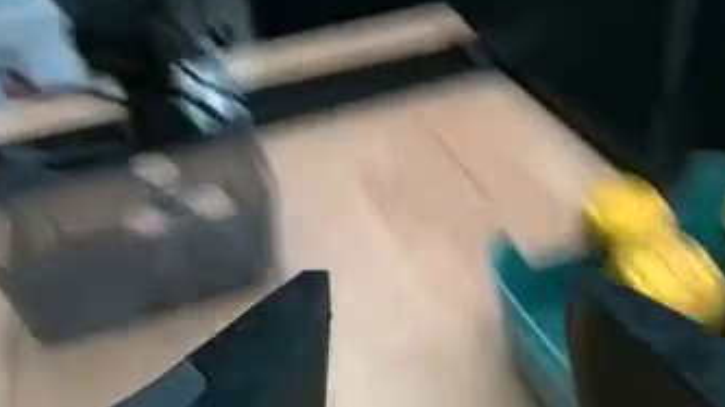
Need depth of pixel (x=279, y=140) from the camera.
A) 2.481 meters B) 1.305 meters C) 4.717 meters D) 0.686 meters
D
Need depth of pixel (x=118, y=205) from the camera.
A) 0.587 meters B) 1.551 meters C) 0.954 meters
A
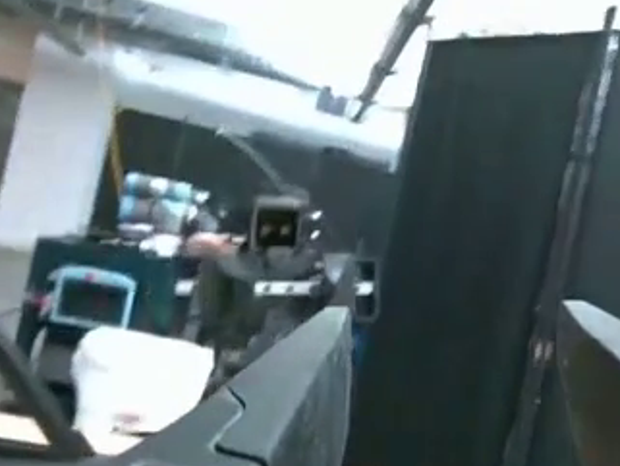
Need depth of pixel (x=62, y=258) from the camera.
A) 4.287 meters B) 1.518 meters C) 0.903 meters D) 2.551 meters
D
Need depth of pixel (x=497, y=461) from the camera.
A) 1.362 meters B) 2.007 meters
A
